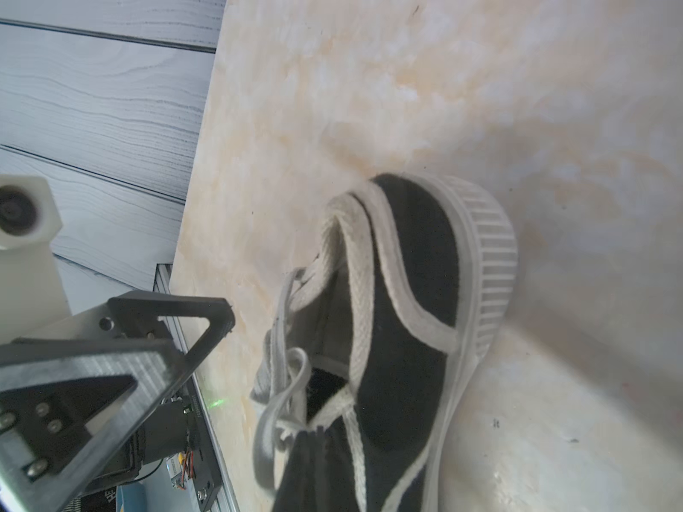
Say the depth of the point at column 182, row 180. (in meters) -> 0.486
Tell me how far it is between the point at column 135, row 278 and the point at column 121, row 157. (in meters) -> 0.224
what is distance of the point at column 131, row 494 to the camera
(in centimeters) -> 53.3
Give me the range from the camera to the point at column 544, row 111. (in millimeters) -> 124
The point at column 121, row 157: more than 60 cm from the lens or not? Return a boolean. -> false
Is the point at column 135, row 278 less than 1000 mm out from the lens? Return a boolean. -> true
